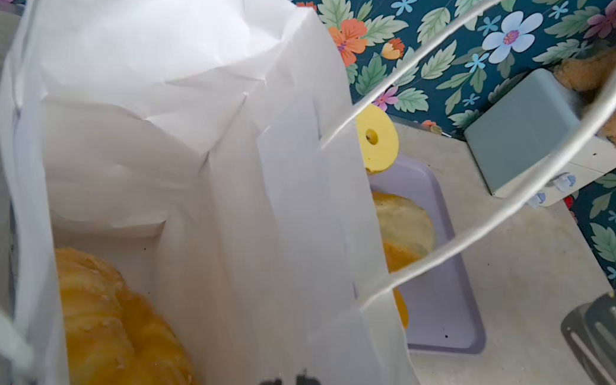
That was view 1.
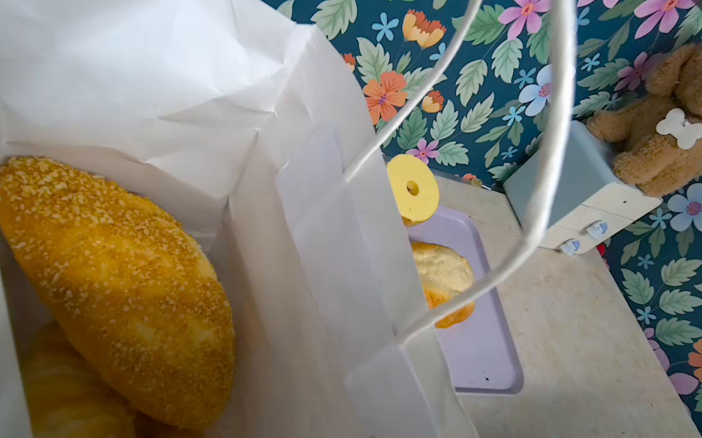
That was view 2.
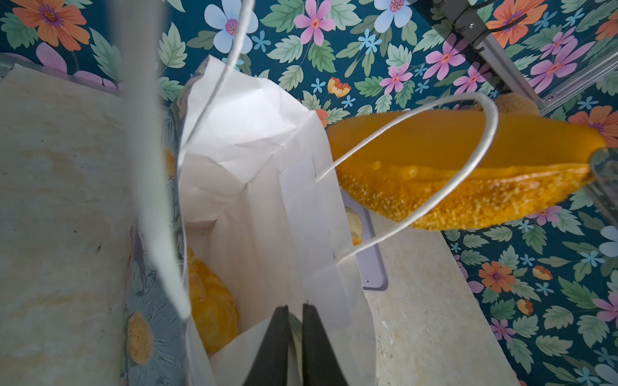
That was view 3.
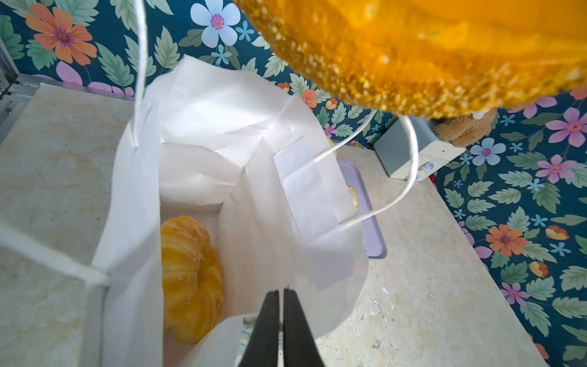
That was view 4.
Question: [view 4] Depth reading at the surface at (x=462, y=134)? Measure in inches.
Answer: 22.1 inches

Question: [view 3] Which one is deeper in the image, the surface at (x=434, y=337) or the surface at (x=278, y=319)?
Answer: The surface at (x=434, y=337)

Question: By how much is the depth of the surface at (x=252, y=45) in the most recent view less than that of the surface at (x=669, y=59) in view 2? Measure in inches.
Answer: 4.8 inches

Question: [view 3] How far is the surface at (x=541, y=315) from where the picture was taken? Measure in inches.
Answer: 23.4 inches

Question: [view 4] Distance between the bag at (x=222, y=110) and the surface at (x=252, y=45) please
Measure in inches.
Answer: 13.0 inches

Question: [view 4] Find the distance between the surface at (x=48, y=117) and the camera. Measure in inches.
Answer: 13.9 inches

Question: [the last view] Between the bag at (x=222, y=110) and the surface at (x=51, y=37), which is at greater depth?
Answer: The surface at (x=51, y=37)

